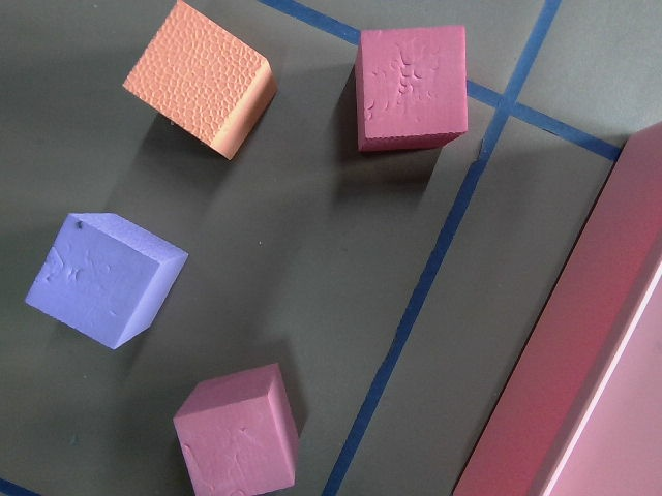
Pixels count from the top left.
further back: the spot at (93, 130) or the spot at (540, 442)	The spot at (93, 130)
closer: the spot at (588, 410) or the spot at (275, 471)	The spot at (588, 410)
the spot at (482, 286) camera range	13.5 in
the spot at (32, 280) observed depth	13.3 in
lens-to-spot at (218, 17) distance	12.9 in
d(the spot at (540, 442), the spot at (32, 280))	13.7 in
distance between the spot at (588, 410) and the spot at (93, 130)	13.8 in
